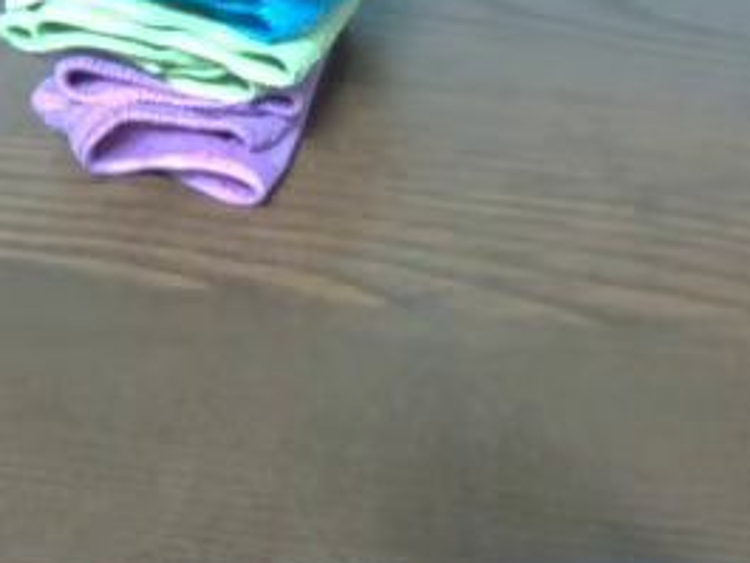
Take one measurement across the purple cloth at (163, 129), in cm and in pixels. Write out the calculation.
Physical size ≈ 9.5 cm
Edge pixels: (48, 125), (297, 134)
Size in pixels = √((297 - 48)² + (134 - 125)²) = 249 px
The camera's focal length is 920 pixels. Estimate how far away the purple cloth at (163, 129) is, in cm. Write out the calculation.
Depth = focal length · physical size / size in pixels = 920 · 9.5 / 249 = 35.1 cm
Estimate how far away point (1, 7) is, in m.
0.448
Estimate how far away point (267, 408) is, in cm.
28.5
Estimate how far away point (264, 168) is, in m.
0.350
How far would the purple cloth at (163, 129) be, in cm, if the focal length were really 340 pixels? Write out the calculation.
Depth = focal length · physical size / size in pixels = 340 · 9.5 / 249 = 13.0 cm
